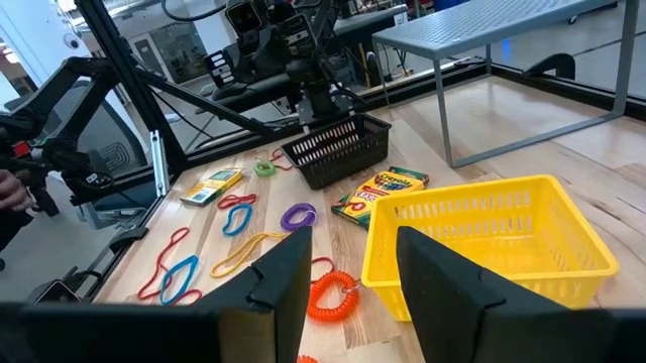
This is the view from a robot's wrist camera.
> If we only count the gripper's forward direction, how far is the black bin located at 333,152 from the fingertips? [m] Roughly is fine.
0.35
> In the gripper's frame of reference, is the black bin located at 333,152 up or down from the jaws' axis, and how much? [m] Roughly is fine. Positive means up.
-0.07
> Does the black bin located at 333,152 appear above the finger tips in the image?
yes
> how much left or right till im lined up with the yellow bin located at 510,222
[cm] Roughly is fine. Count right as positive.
16
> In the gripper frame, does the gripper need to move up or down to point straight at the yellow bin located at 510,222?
down
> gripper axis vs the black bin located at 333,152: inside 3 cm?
no
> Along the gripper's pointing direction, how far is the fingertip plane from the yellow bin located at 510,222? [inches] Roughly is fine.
7
